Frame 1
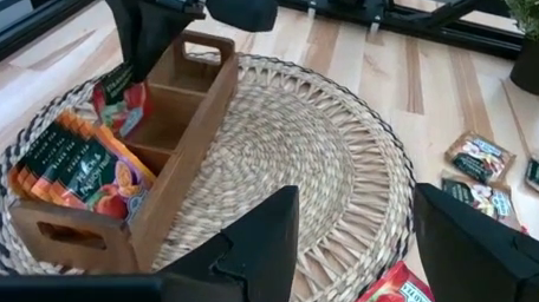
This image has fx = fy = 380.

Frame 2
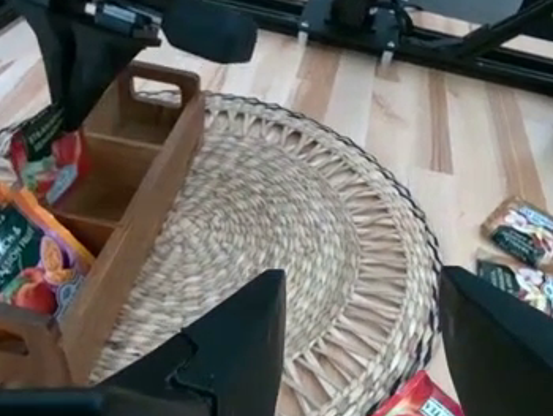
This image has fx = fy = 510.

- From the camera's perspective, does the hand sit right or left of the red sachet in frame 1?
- Right.
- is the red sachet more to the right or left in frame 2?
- Left.
